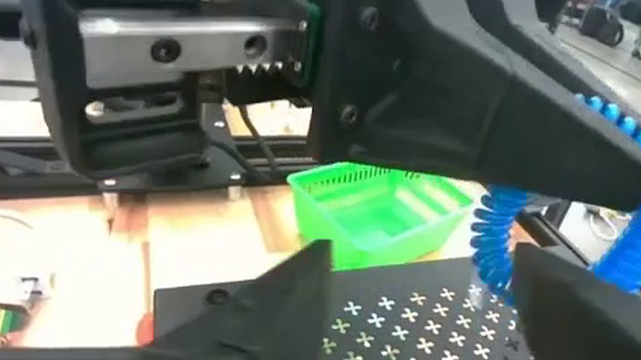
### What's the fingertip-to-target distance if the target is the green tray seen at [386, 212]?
39.1 cm

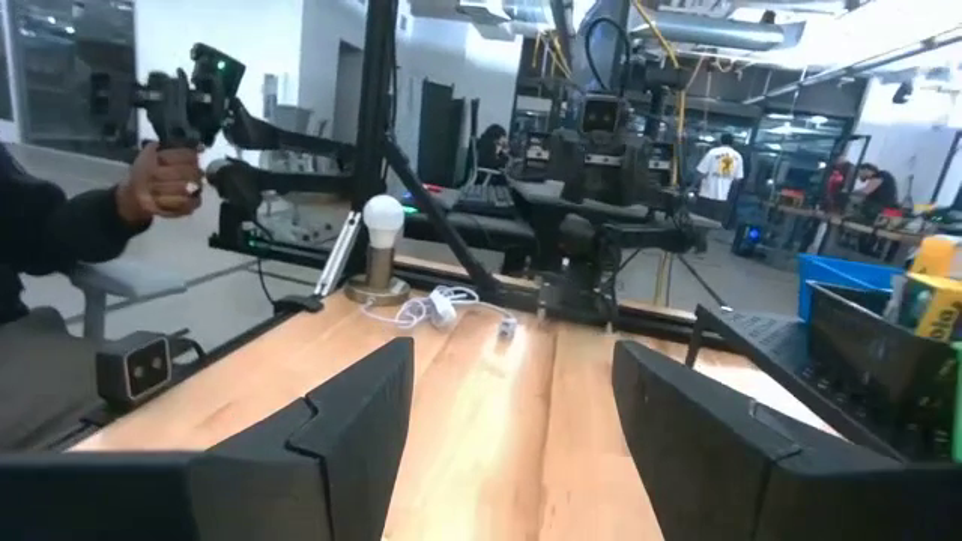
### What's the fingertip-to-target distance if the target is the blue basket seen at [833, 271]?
43.9 cm

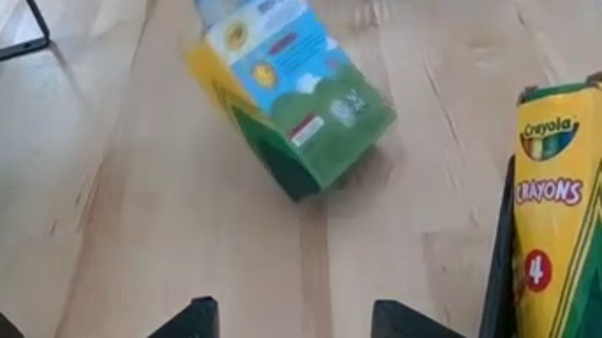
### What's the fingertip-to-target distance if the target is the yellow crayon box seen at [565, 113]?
13.8 cm

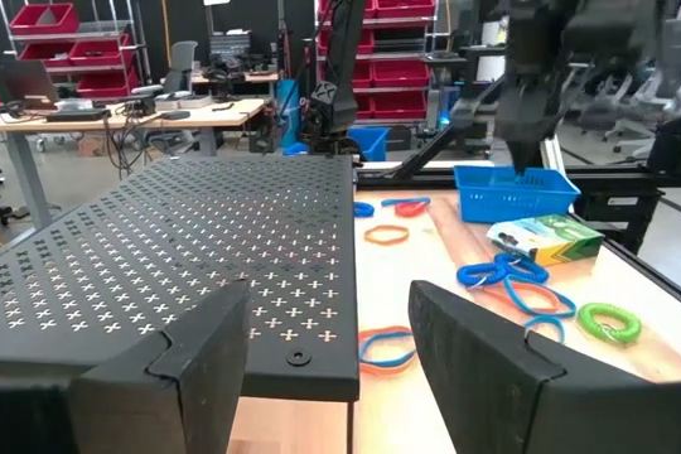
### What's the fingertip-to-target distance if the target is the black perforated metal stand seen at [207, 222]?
18.5 cm

